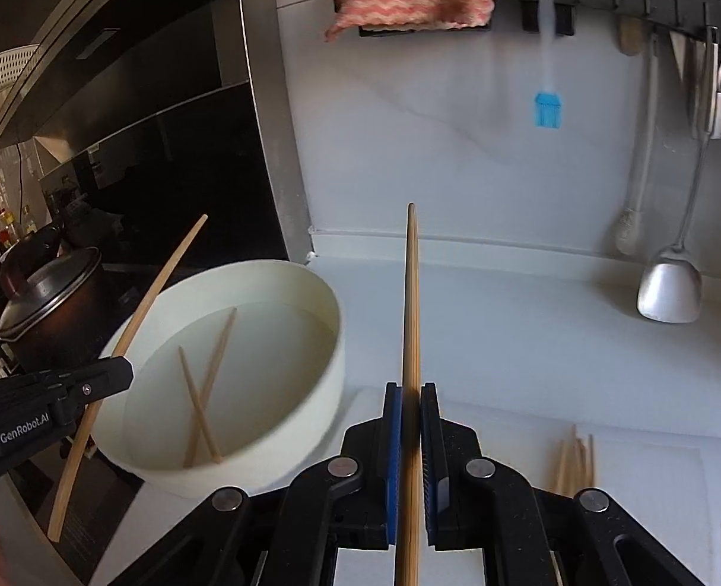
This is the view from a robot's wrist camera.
How far does pixel (552,304) lie from the point of view of this shot, in cm? Use a full sentence.
Answer:
Relative to the camera, pixel (552,304) sits at a depth of 40.9 cm.
Give me the range from the camera to the white cutting board located at (672,471). Answer in cm. Use a full sentence.
Answer:
The white cutting board located at (672,471) appears at a camera distance of 19.2 cm.
camera to the blue brush located at (547,108) longer than camera to pixel (509,236)?
Answer:
no
